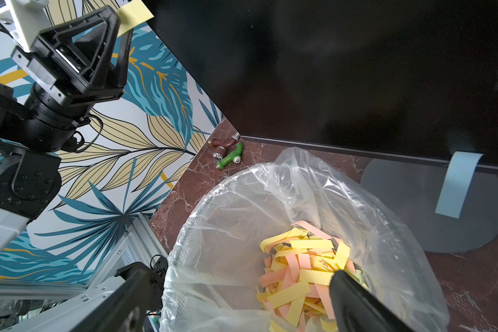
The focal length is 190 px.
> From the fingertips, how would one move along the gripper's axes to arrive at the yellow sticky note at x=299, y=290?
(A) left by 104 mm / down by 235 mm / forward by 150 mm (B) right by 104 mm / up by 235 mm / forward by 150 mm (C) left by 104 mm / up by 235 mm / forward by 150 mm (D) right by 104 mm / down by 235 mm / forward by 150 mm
D
